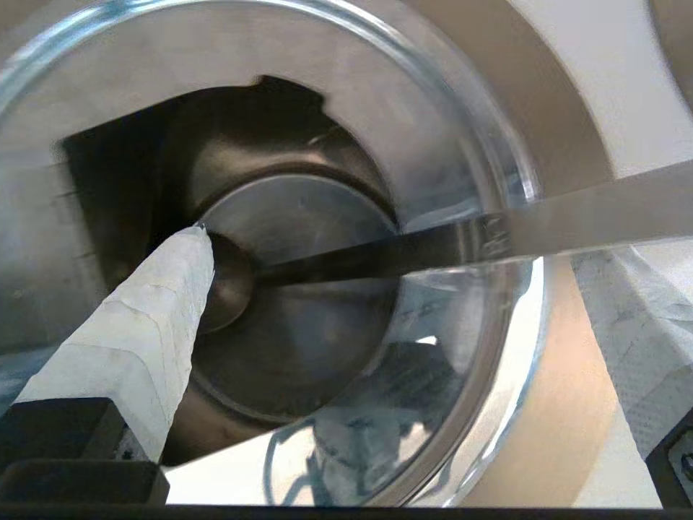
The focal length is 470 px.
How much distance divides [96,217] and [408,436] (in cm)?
14.7

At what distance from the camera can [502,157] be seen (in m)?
0.181

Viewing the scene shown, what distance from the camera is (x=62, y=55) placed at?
19.1cm

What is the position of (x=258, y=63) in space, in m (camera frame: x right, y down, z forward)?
(-0.035, -0.079, 0.190)

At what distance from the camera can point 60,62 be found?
0.191m

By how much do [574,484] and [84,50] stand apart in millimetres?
253

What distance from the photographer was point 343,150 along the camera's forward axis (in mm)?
199

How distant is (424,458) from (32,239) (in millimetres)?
168

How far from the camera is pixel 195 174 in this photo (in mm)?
206

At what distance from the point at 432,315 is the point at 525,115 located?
0.086m

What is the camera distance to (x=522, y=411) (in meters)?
0.170

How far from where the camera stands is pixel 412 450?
168 mm

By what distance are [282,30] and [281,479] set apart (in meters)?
0.174

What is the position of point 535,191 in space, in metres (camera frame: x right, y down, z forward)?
(0.073, -0.026, 0.179)

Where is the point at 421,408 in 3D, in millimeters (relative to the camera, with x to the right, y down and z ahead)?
(27, 54, 171)

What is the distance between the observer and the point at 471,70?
7.28 inches

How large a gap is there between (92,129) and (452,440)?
0.185 metres

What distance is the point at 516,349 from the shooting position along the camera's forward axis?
0.567 ft
